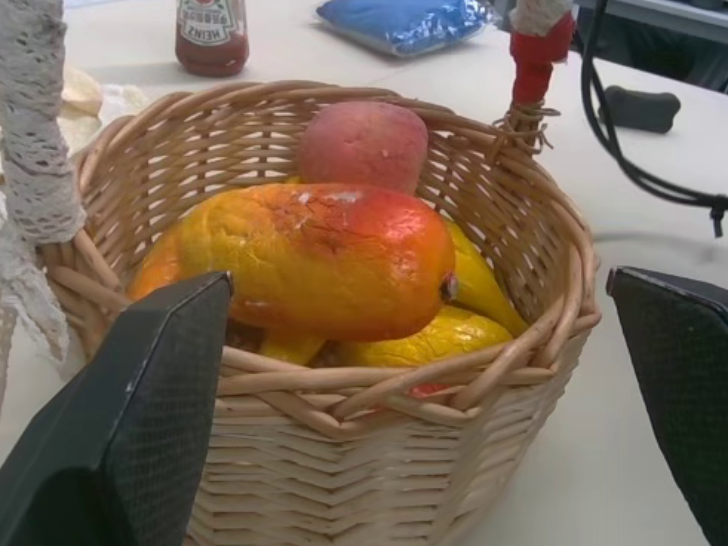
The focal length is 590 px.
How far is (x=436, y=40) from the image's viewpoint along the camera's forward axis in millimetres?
633

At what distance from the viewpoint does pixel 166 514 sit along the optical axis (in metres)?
0.070

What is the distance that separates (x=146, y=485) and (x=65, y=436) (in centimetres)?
1.1

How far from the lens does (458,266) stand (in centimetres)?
24.3

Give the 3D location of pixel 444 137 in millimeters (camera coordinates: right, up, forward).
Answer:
(38, 65, 277)

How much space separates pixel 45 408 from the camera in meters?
0.063

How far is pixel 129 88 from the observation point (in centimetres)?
46.1

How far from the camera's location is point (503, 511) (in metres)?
0.231

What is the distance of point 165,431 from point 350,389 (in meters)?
0.073

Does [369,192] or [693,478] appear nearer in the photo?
[693,478]

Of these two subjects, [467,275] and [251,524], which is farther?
[467,275]

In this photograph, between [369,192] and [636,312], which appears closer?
[636,312]

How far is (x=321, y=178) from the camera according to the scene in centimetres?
26.4

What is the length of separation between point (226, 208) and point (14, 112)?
0.302ft

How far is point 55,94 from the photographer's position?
12.9cm

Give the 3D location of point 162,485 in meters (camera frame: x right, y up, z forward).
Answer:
(-0.024, -0.025, 0.069)

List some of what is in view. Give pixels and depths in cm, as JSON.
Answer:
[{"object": "mango", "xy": [313, 261], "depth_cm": 19.2}]
